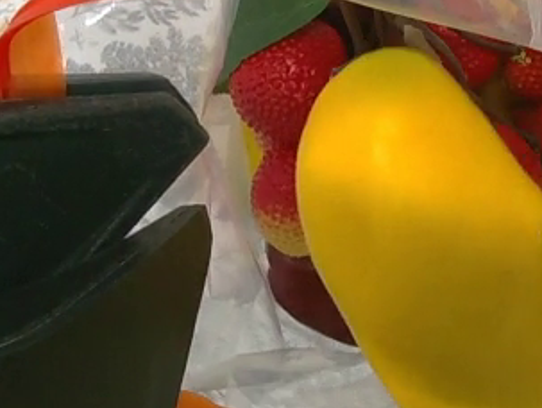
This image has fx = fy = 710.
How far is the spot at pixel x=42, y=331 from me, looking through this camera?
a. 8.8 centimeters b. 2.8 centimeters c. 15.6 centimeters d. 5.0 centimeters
a
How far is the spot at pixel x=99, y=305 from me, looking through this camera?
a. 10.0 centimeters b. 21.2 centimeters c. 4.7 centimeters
a
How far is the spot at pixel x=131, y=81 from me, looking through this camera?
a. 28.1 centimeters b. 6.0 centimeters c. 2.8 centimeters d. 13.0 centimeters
d
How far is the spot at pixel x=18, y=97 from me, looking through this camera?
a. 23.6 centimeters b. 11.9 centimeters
b
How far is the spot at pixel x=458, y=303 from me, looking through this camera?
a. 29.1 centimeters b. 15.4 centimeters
b
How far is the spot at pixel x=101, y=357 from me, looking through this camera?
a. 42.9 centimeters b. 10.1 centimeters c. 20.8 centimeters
b
